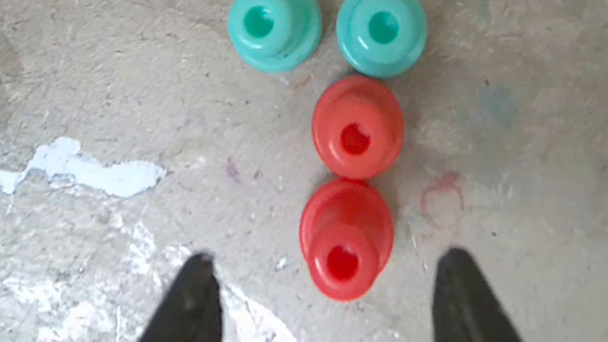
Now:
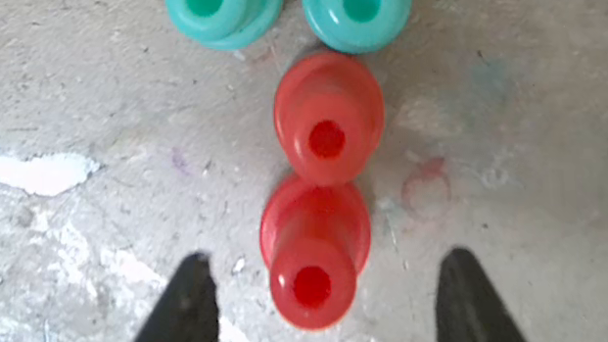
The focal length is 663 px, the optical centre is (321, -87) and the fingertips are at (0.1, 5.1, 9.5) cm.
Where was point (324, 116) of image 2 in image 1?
[352, 120]
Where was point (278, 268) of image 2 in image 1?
[314, 252]
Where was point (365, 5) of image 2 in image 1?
[386, 31]
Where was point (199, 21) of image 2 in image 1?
[252, 40]
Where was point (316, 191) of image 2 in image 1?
[347, 190]
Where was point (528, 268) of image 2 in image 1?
[532, 273]
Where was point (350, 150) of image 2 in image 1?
[375, 151]
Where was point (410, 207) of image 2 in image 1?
[428, 215]
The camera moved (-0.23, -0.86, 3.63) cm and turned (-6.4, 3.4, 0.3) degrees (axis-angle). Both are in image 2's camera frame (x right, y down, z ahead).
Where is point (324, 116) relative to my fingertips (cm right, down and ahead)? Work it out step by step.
Same point in image 1: (352, 120)
Lens distortion: small
Corrected for the turn = (352, 120) rotated by (6.4, -3.4, -0.3) degrees = (313, 41)
Parallax in y = 41 - 116 = -75 px
Pixels from centre = 41 - (-87) = 128 px
Depth = (focal length · move down - pixels from centre · move ahead) / parallax = (663 · (-0.86) - 128 · 3.63) / (-75) = (-570.18 - 464.64) / (-75) = -1034.82 / (-75) = 13.8 cm
Right of the camera ≈ 0.0 cm
Down from the camera ≈ 4.0 cm
Offset = (right, down, depth) - fingertips = (0.0, 4.0, 13.8) - (0.1, 5.1, 9.5) = (-0.1, -1.1, 4.3) cm
Between the fingers? no
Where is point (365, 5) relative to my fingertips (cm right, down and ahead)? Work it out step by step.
Same point in image 1: (386, 31)
Lens distortion: small
Corrected for the turn = (386, 31) rotated by (6.4, -3.4, -0.3) degrees = (346, -45)
Parallax in y = -45 - 5 = -50 px
Pixels from centre = -45 - (-87) = 42 px
Depth = (focal length · move down - pixels from centre · move ahead) / parallax = (663 · (-0.86) - 42 · 3.63) / (-50) = (-570.18 - 152.46) / (-50) = -722.64 / (-50) = 14.5 cm
Right of the camera = (x - centre x) · depth / focal length = (365 - 321) · 14.5 / 663 = 1.0 cm
Down from the camera = (y - centre y) · depth / focal length = (5 - (-87)) · 14.5 / 663 = 2.0 cm
Offset = (right, down, depth) - fingertips = (1.0, 2.0, 14.5) - (0.1, 5.1, 9.5) = (0.9, -3.1, 5.0) cm
Between the fingers? no
